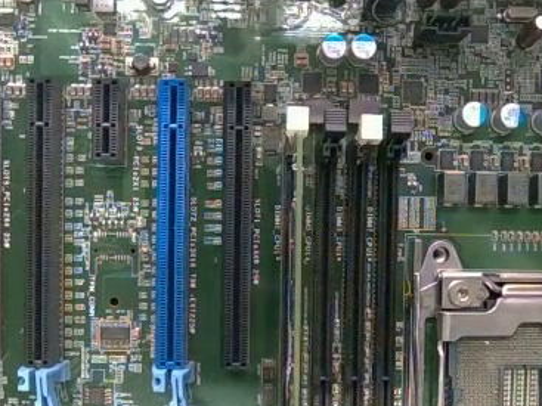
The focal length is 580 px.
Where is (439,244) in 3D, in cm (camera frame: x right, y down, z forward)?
(5.5, 1.4, 19.1)

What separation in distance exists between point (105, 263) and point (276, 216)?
2.28 inches

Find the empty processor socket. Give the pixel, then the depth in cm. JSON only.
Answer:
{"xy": [525, 375], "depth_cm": 18.7}

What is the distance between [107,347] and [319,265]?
7.4 cm

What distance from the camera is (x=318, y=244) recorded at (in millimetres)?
189

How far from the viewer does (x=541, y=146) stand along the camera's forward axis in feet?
0.64

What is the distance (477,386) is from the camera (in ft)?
0.61

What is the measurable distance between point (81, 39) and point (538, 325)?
0.577 feet

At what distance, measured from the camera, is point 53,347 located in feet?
0.59

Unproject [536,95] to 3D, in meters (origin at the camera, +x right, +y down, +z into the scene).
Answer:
(0.089, -0.036, 0.198)

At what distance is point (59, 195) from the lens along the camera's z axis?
0.19 meters

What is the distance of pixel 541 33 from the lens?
0.19m

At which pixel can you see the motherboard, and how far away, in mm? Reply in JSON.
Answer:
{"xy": [110, 287], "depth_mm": 188}

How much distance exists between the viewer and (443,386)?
0.18 meters

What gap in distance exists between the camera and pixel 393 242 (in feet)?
0.61

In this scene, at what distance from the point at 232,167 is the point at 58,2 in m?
0.08
